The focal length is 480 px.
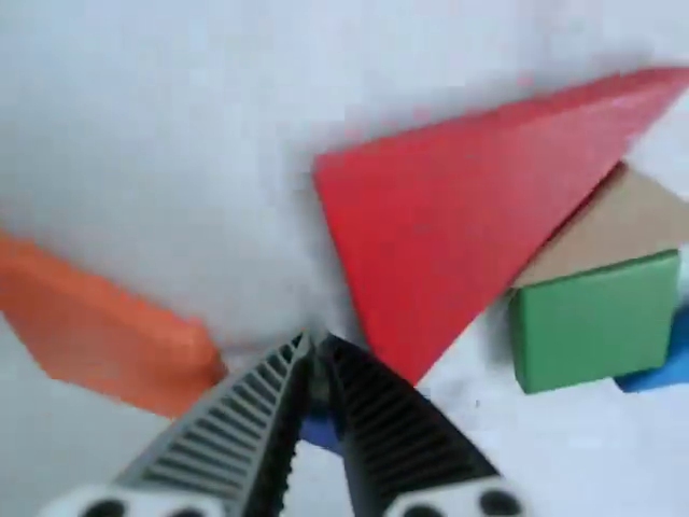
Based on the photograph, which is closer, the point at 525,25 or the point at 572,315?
the point at 525,25

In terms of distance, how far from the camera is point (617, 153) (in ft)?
0.314

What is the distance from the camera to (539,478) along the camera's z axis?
17.0cm

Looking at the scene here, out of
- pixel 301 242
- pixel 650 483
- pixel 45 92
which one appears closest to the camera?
pixel 45 92

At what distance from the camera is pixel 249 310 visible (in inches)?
4.48

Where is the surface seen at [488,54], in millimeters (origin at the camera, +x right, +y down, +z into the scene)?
(26, -37, 89)

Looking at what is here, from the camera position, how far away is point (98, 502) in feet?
0.238

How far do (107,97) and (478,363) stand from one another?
0.363 feet

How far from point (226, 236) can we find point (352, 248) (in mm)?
27

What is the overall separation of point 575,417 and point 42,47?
167 mm

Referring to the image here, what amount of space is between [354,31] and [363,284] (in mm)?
50

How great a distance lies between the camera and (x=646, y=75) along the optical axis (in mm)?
94

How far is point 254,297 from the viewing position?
112mm

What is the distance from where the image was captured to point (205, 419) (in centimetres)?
9.1

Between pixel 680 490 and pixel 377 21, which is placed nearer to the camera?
pixel 377 21

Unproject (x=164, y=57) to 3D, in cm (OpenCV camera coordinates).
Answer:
(-3.1, -3.4, 8.3)

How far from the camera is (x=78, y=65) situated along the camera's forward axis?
0.082 meters

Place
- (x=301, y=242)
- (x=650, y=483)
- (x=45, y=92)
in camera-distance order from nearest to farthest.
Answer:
(x=45, y=92)
(x=301, y=242)
(x=650, y=483)

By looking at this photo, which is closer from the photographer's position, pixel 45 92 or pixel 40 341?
pixel 45 92

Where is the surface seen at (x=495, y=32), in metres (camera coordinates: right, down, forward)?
(0.027, -0.040, 0.088)

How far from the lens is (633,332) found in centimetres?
12.2

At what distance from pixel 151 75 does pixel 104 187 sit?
0.024m
